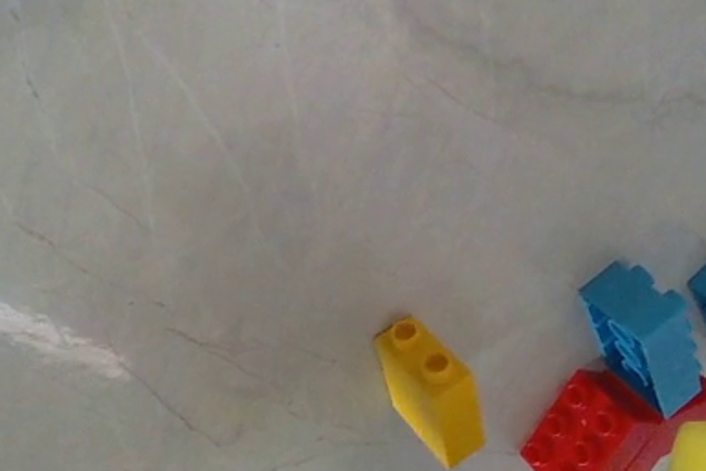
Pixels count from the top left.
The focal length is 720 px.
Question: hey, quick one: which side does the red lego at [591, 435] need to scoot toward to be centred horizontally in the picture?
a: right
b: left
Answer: b

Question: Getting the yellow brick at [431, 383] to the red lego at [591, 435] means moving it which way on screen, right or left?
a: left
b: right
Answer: b

